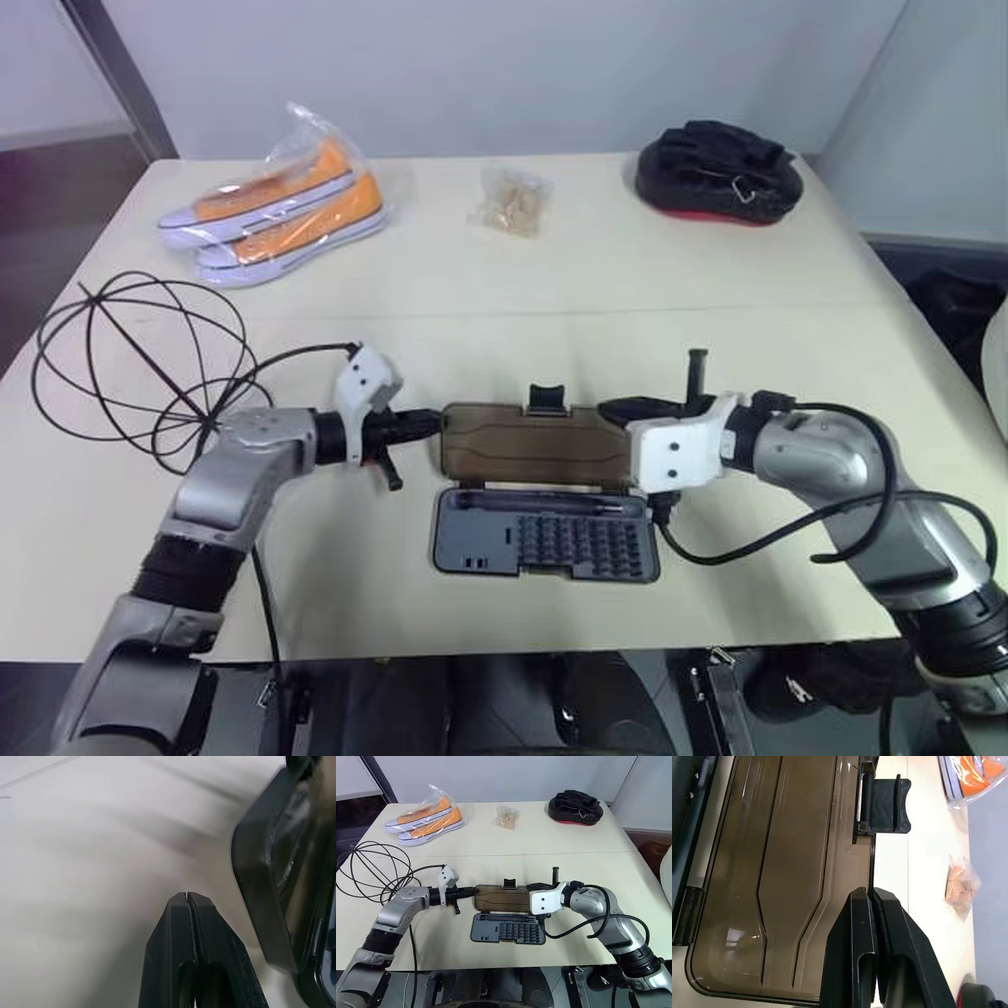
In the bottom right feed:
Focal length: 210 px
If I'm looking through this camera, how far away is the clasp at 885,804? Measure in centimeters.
11 cm

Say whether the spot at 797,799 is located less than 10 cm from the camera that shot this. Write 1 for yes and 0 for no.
0

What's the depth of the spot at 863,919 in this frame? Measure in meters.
0.07 m

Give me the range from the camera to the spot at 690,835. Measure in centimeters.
12 cm

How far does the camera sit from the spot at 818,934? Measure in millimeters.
118 mm

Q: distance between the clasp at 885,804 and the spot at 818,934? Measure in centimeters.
8 cm

